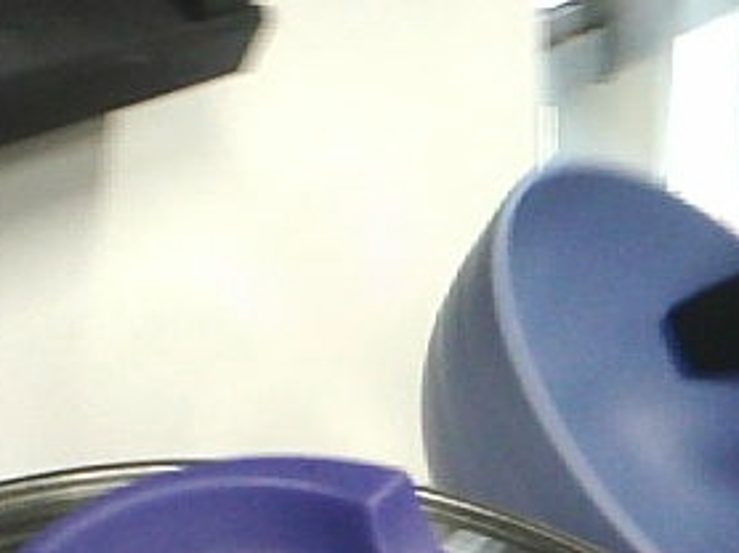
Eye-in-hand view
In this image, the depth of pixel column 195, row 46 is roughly 17.4 inches.
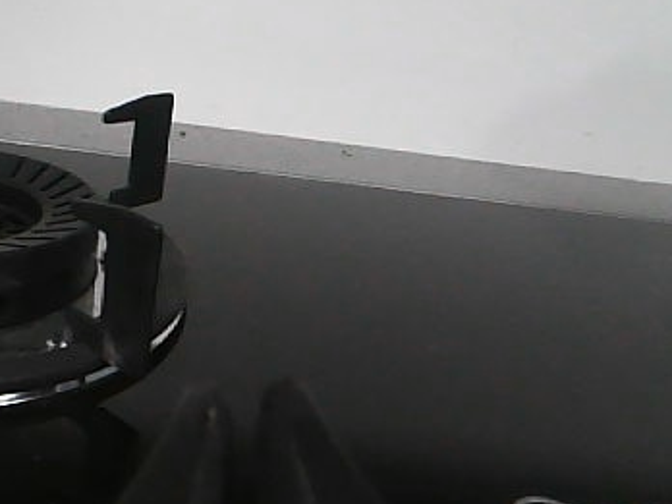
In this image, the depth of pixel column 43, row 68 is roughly 22.1 inches.
